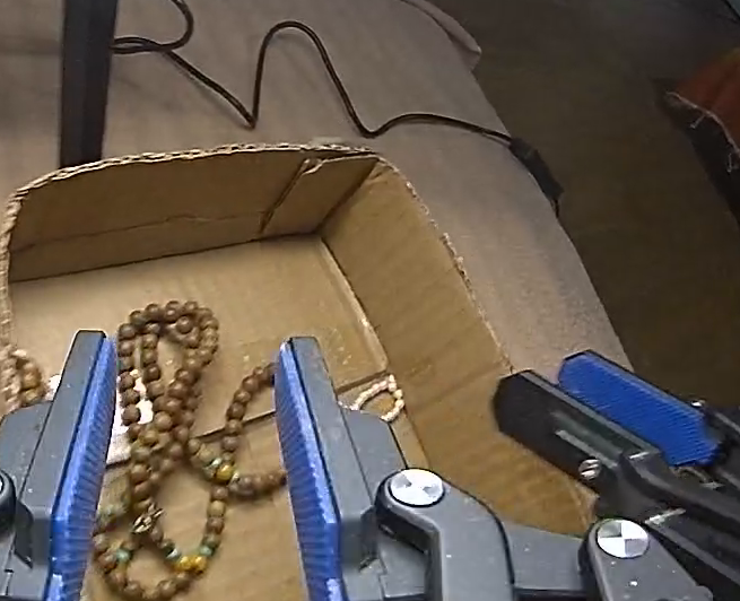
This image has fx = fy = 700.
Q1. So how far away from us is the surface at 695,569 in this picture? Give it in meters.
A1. 0.120 m.

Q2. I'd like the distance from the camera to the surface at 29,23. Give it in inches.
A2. 11.8 in.

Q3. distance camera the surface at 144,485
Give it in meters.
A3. 0.225 m.

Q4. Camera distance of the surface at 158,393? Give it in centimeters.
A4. 24.2 cm.

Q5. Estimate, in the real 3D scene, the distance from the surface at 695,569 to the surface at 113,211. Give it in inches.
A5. 8.3 in.

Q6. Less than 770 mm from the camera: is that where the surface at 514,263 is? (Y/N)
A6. Y.

